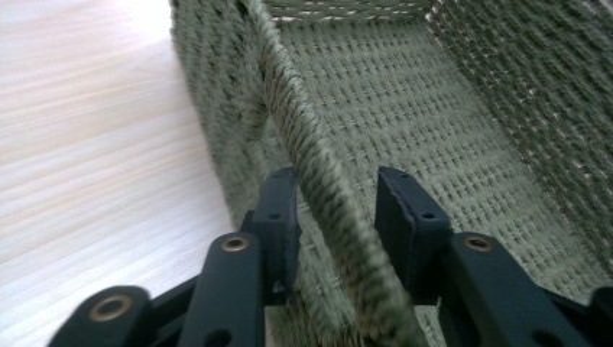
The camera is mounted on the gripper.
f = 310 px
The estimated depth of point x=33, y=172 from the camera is 6.7 inches.
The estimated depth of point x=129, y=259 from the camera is 6.5 inches.
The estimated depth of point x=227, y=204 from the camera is 7.5 inches.
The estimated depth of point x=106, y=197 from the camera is 6.9 inches.
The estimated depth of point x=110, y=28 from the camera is 8.9 inches.
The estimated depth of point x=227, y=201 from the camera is 7.4 inches.
